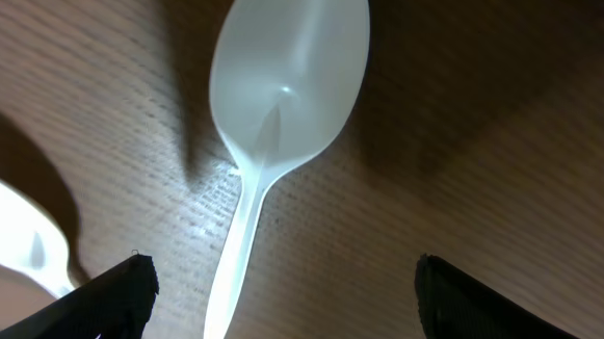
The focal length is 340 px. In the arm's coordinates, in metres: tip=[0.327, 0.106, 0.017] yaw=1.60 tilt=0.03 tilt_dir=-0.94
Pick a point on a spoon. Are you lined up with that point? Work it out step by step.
Spoon: at (291, 53)
Where the gripper would land: (280, 216)
Offset right in the image: about 0.003 m
Offset up in the image: about 0.057 m
Image right, in the arm's axes = (cos(yaw), sin(yaw)) = (cos(1.60), sin(1.60)) = (-0.029, 1.000)
Image up, in the arm's axes = (-sin(yaw), cos(yaw)) = (-1.000, -0.029)
Move = offset right * image right + offset up * image up = 0.003 * (-0.029, 1.000) + 0.057 * (-1.000, -0.029) = (-0.057, 0.001) m
Target = tip + move = (0.327, 0.106) + (-0.057, 0.001) = (0.270, 0.107) m
Distance to move = sqrt((-0.057)^2 + 0.001^2) = 0.057 m
Lined up (within 0.02 m)? 0.057 >= 0.02, so no
